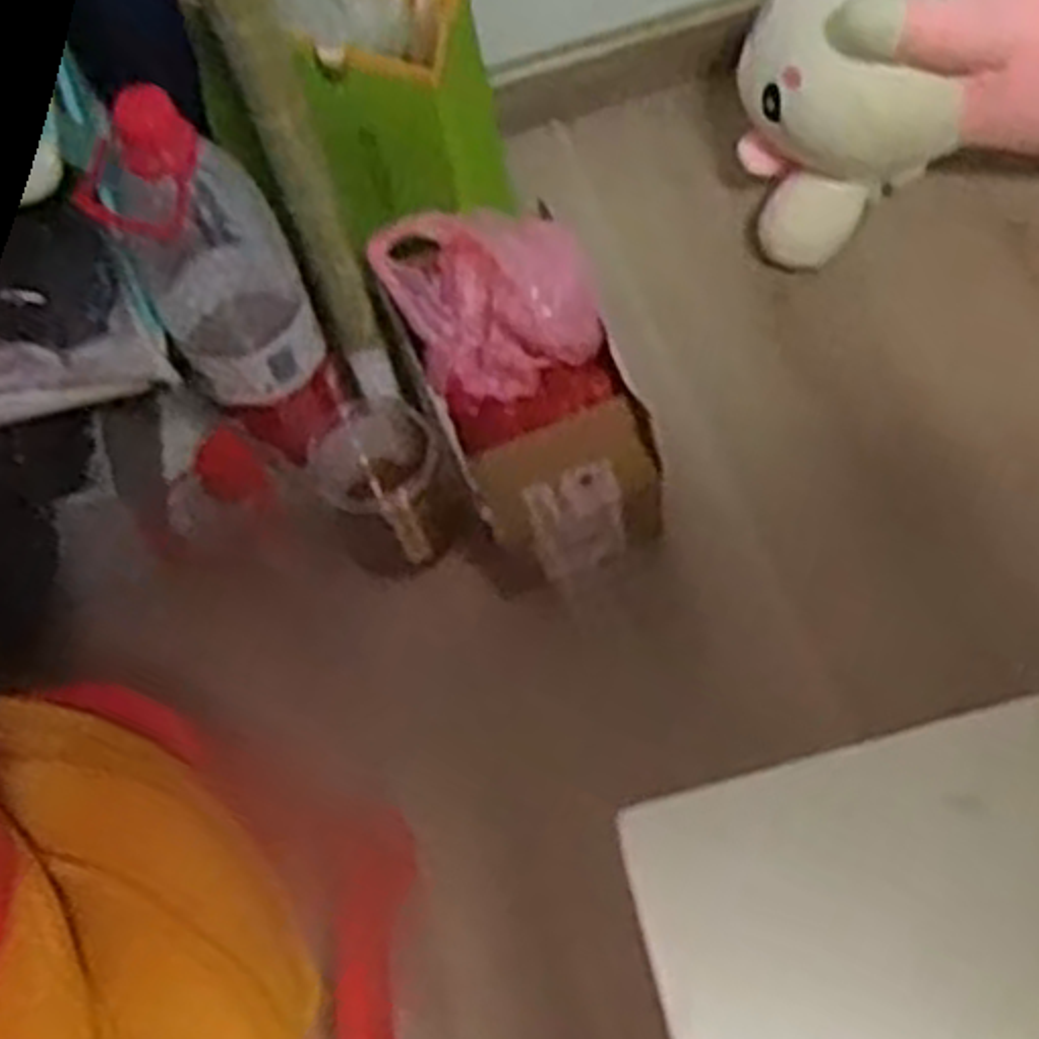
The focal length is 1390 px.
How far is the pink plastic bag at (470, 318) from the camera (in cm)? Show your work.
Edges: (370, 269), (588, 269)
Actual size ≈ 14.1 cm
Apparent size = 588 - 370 = 218 px
Depth = focal length × actual size / apparent size = 1390 × 14.1 / 218 = 89.9 cm
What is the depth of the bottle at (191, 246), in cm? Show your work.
Edges: (116, 102), (304, 390)
Actual size ≈ 20.1 cm
Apparent size = √((304 - 116)² + (390 - 102)²) = 344 px
Depth = focal length × actual size / apparent size = 1390 × 20.1 / 344 = 81.2 cm
